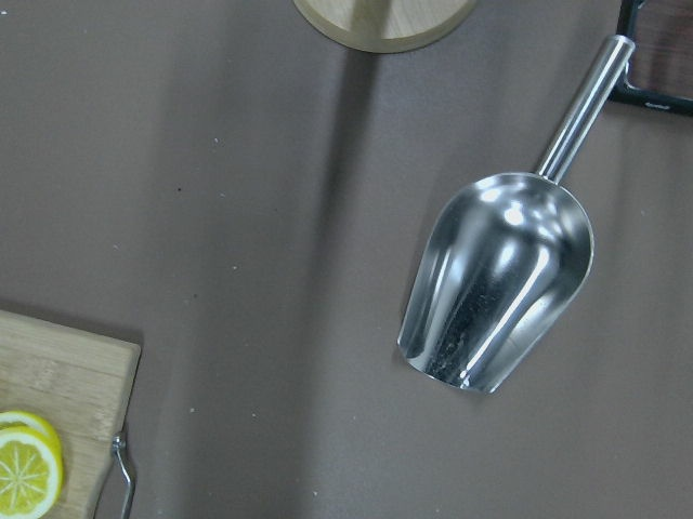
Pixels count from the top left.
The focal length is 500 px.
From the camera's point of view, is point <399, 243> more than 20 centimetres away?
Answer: yes
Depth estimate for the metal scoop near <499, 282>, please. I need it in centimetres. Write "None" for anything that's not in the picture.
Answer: about 31.8 centimetres
